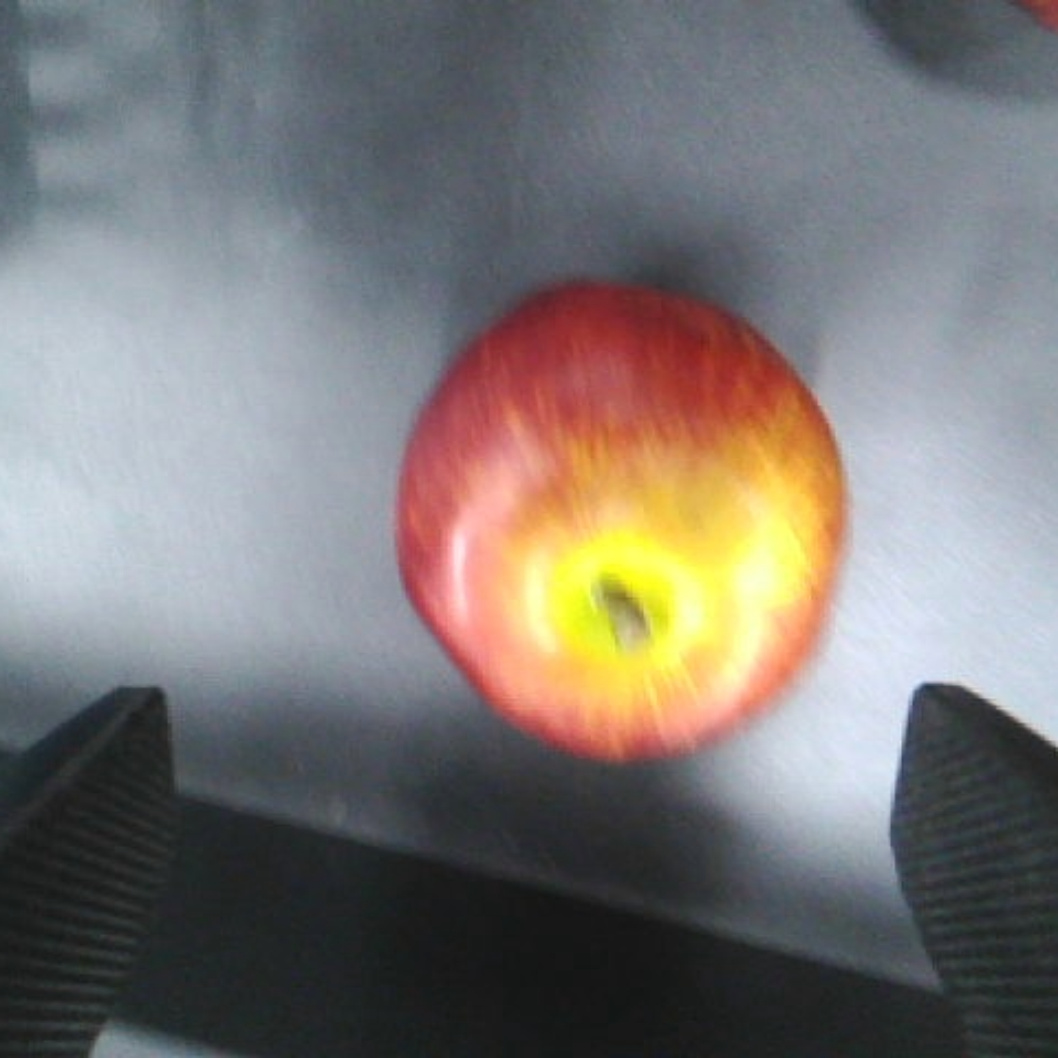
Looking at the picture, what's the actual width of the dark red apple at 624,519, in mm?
Just about 64mm.
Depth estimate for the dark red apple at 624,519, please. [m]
0.146m.
